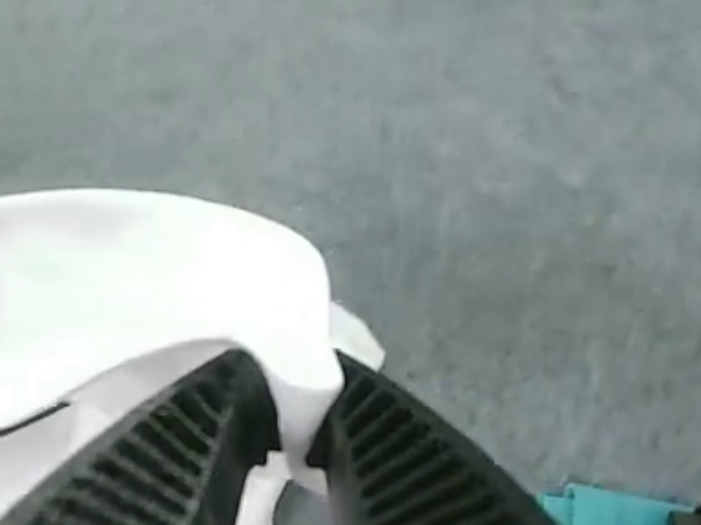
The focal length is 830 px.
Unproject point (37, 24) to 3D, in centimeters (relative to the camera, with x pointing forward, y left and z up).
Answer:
(31.6, 12.2, 9.3)

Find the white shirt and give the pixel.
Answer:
(39, 288)

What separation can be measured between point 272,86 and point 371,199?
60 millimetres

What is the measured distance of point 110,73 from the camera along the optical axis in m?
0.316

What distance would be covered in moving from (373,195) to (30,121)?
0.133m

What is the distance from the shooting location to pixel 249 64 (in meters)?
0.324

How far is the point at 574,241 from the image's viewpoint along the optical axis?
32.6 centimetres

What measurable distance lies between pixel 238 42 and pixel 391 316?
4.88 inches

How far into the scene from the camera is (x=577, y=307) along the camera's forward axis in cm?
32.1

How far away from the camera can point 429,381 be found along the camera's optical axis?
309mm

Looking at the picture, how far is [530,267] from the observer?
32.2 cm

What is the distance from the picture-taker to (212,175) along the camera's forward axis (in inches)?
12.36

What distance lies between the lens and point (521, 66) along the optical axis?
337mm

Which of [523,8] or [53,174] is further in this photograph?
[523,8]

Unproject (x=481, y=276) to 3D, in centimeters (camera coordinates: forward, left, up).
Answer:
(31.9, -5.0, -0.5)

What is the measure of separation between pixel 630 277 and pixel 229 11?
0.625 ft
